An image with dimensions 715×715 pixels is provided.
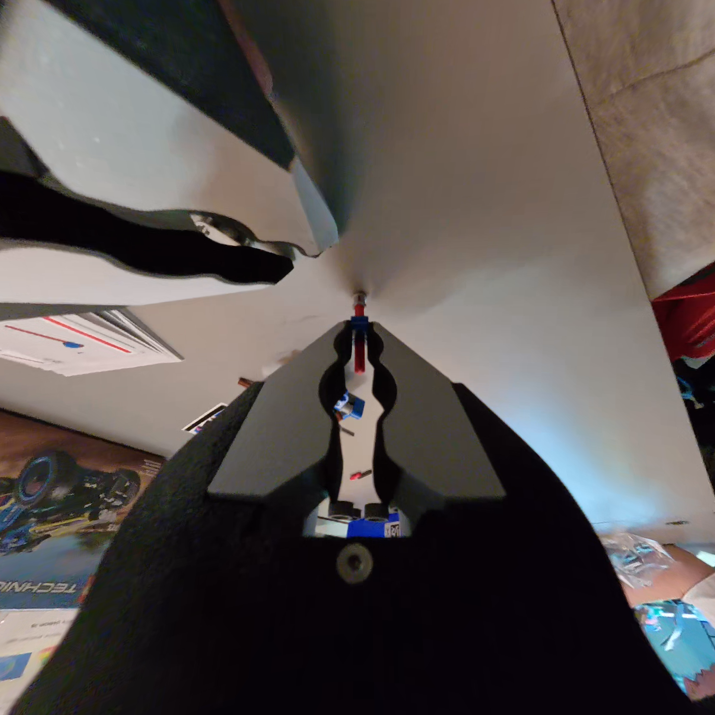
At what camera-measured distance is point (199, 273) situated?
0.09m

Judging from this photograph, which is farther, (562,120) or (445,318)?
(445,318)

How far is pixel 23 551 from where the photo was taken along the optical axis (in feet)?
0.83

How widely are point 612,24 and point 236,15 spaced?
143 millimetres

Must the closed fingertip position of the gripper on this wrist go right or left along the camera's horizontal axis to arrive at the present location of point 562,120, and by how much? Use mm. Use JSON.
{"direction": "right", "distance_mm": 66}

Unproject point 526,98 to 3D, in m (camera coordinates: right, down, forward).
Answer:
(0.052, -0.080, 0.093)

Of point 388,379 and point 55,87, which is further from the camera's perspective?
point 388,379

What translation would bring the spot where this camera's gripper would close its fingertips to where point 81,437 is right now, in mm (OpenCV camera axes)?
(-285, 97, 158)

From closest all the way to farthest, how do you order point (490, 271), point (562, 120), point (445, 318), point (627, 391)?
point (562, 120) < point (490, 271) < point (445, 318) < point (627, 391)

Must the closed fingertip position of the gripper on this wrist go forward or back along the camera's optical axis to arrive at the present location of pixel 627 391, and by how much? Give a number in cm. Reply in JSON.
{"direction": "forward", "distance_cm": 6.4}

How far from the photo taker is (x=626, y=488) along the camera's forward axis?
15.67 inches

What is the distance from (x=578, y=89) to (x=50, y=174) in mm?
133

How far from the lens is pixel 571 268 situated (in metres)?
0.14

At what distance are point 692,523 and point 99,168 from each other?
0.88m

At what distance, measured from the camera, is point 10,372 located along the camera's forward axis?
0.23 m

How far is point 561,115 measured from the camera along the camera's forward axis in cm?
9.5

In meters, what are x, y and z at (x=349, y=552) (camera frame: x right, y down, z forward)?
(-0.001, 0.034, 0.052)

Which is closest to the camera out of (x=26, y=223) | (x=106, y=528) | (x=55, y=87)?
(x=55, y=87)

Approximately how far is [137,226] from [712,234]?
0.31 metres

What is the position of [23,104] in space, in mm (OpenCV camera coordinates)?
(-41, -31, 37)

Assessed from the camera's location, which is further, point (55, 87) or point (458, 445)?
point (458, 445)

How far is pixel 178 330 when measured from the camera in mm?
184

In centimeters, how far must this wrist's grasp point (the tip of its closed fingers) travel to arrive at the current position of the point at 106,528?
34.6

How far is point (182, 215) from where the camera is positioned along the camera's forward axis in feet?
0.32

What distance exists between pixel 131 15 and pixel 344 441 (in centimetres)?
30.3

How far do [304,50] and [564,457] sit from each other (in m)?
0.39

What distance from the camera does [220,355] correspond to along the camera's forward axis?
7.94 inches
